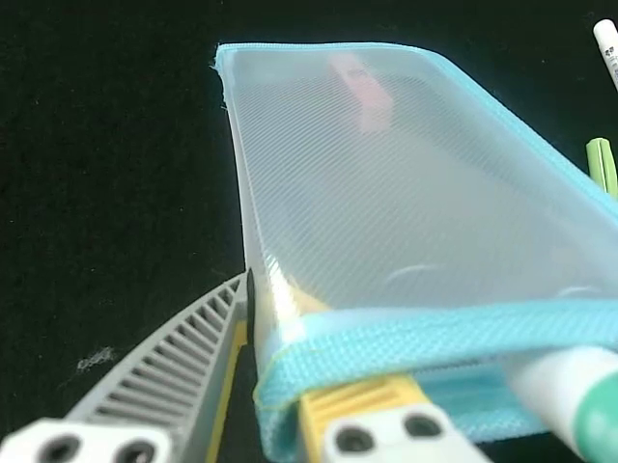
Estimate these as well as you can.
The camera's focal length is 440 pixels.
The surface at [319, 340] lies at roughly 3.6 in from the camera.
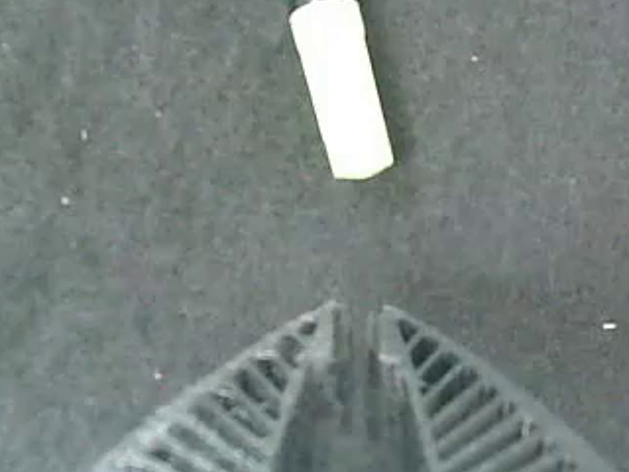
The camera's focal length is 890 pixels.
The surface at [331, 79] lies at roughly 5.2 in from the camera.
